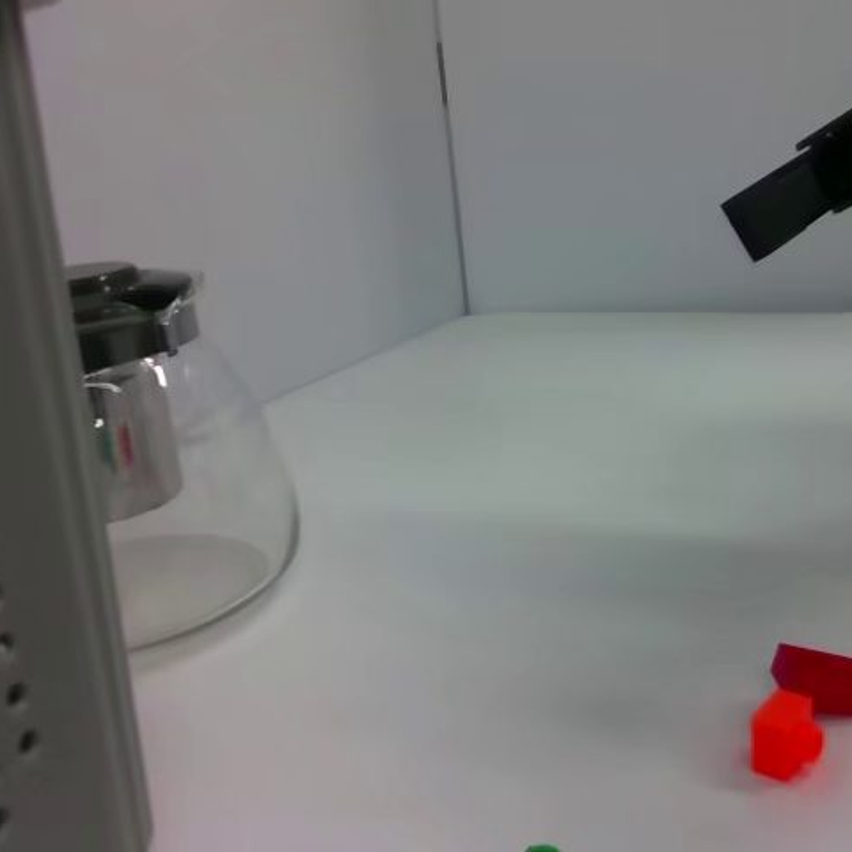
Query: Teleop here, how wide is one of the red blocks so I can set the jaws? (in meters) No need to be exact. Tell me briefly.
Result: Close to 0.02 m.
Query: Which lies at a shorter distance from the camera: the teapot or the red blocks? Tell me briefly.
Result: The closer one is the red blocks.
